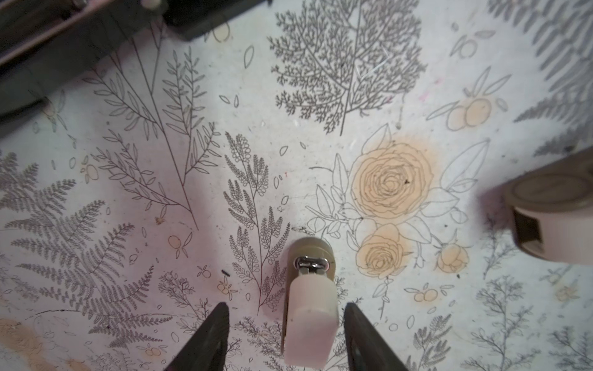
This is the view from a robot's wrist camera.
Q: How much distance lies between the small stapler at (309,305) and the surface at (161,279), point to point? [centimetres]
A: Approximately 11.0 cm.
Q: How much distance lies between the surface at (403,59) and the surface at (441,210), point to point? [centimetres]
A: Approximately 7.1 cm.
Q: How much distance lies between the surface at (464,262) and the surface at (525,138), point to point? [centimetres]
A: Approximately 6.4 cm.
